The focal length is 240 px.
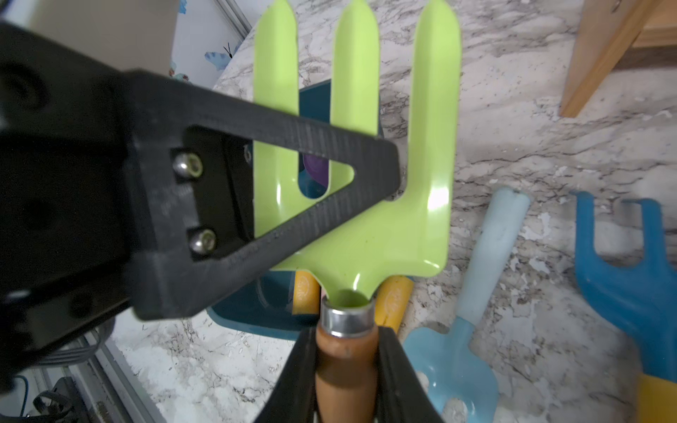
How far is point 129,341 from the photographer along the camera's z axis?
1.080 ft

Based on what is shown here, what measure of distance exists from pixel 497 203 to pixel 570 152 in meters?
0.082

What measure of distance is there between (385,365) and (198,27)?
0.756m

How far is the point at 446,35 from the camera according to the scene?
0.073 m

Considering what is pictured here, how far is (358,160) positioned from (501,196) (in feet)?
0.548

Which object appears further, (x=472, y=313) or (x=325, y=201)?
(x=472, y=313)

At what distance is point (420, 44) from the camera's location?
0.076m

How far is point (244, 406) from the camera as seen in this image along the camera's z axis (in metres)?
0.227

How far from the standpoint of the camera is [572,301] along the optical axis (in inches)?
6.39

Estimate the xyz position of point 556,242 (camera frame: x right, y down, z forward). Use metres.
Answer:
(0.164, 0.023, 0.179)

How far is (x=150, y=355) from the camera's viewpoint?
0.303m

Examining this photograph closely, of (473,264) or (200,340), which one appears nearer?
(473,264)

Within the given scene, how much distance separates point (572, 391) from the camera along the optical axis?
0.146 meters

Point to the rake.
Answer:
(381,236)

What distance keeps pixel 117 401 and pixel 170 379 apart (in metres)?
0.100

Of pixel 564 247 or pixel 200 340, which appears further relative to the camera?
pixel 200 340

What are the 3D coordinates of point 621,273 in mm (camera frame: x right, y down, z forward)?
(169, 36, 142)

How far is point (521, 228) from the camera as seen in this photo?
191mm
